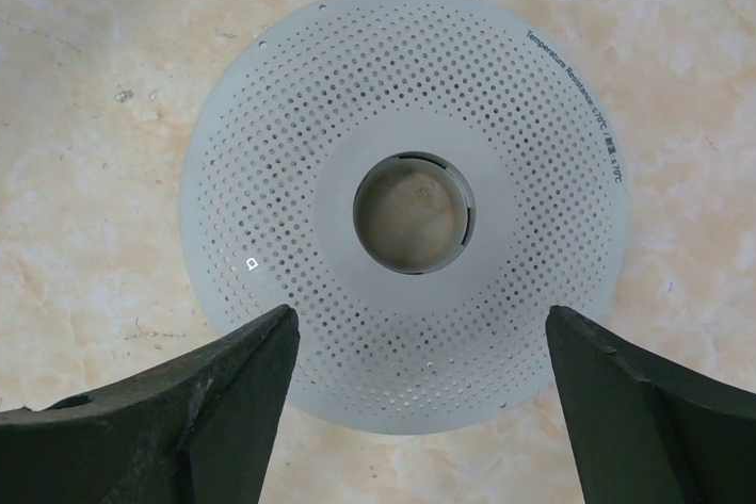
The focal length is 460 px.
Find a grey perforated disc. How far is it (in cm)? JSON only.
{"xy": [391, 72], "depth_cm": 19.9}
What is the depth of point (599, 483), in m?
0.11
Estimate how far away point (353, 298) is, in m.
0.20
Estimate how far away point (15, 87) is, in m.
0.24
